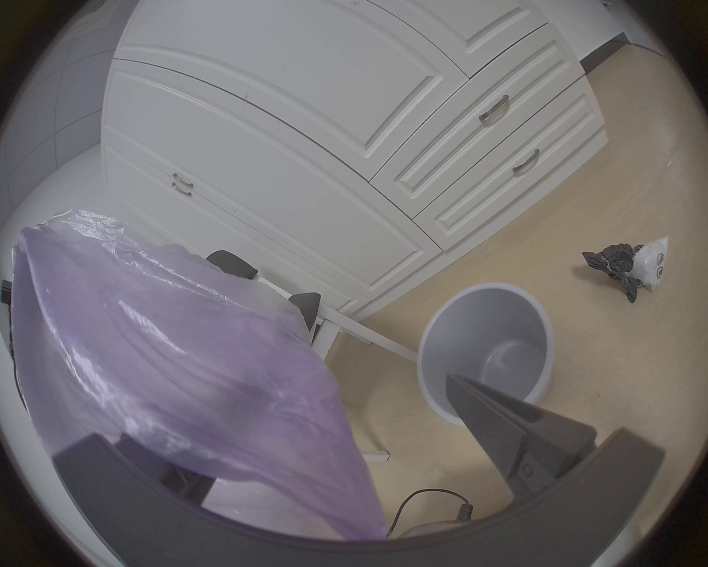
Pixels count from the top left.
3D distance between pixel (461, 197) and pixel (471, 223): 0.102 meters
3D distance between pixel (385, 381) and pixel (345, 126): 0.836 meters
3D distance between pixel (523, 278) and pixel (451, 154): 0.398 meters
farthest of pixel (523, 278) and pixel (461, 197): pixel (461, 197)
